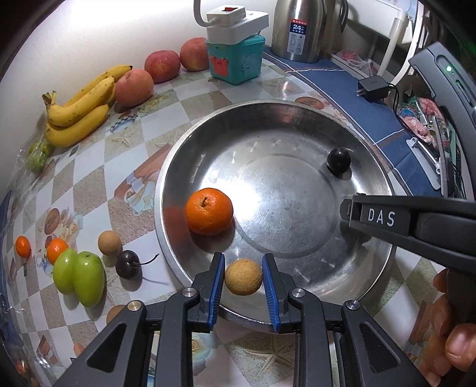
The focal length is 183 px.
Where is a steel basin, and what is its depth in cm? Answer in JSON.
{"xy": [297, 118], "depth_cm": 19.4}
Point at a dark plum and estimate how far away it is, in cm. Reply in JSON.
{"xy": [338, 160], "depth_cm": 17.3}
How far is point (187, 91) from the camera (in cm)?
24.9
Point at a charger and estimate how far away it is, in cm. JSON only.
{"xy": [373, 87], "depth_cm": 23.3}
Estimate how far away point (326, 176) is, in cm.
18.7
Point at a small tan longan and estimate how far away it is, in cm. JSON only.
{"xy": [243, 281], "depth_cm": 10.4}
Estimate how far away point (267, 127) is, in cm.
20.1
